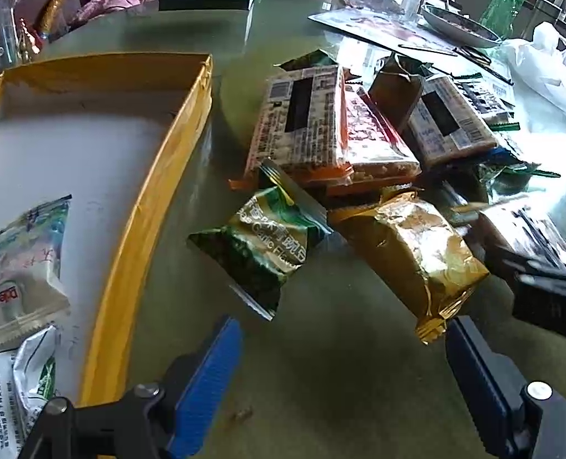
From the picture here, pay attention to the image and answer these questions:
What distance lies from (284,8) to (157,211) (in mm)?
485

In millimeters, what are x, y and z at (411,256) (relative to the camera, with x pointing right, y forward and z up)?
(59, 150, -13)

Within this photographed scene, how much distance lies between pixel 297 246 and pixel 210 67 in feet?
0.518

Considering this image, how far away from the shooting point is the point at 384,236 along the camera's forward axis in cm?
15.9

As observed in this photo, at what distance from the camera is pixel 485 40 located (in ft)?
1.543

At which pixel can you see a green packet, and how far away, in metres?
[262, 240], 0.156 metres

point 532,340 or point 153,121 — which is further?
point 153,121

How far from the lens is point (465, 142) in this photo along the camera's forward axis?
0.695ft

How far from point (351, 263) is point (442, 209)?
0.083 metres

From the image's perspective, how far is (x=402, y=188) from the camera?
0.724 ft

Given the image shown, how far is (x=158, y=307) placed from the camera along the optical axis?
186 mm

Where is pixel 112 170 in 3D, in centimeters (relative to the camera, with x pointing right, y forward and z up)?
(-11.4, 20.4, 3.9)

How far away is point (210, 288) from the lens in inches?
7.75

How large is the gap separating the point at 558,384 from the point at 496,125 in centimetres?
22.0

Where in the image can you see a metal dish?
(457, 24)

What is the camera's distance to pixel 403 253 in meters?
0.152

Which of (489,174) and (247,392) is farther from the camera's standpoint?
(489,174)

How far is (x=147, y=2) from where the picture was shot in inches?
18.52

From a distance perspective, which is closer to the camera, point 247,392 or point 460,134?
point 247,392

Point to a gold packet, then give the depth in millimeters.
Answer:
(417, 257), 150 millimeters

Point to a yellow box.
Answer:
(162,179)

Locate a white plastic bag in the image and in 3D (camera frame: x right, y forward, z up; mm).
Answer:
[545,62], at (408, 381, 278)
